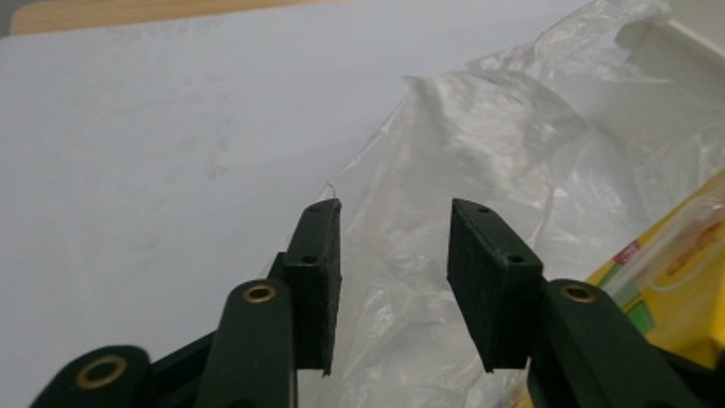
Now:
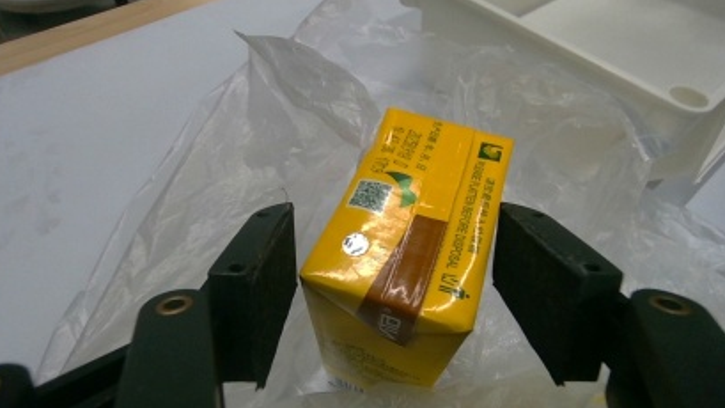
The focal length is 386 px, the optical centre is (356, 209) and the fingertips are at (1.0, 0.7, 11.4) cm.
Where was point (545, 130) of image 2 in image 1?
out of view
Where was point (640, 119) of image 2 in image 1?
out of view
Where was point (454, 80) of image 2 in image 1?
[683, 138]
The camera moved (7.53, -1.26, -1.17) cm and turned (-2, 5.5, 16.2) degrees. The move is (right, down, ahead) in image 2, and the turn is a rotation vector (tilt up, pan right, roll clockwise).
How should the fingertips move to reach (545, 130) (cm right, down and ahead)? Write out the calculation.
Match in image 1: out of view, so can't triangulate
Depth ≈ 19.6 cm
Right of the camera = (x - centre x) * depth / focal length = (545 - 356) * 19.6 / 386 = 9.6 cm
Down from the camera = (y - centre y) * depth / focal length = (130 - 209) * 19.6 / 386 = -4.0 cm
From the fingertips = (right, down, depth) - fingertips = (9.6, -4.0, 19.6) - (1.0, 0.7, 11.4) = (8.6, -4.7, 8.2) cm
Would closing now pinch that exact spot? no
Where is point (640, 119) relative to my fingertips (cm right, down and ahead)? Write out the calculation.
Match in image 1: out of view, so can't triangulate
Depth ≈ 17.9 cm
Right of the camera = (x - centre x) * depth / focal length = (640 - 356) * 17.9 / 386 = 13.2 cm
Down from the camera = (y - centre y) * depth / focal length = (119 - 209) * 17.9 / 386 = -4.2 cm
From the fingertips = (right, down, depth) - fingertips = (13.2, -4.2, 17.9) - (1.0, 0.7, 11.4) = (12.2, -4.9, 6.5) cm
Would closing now pinch that exact spot? no
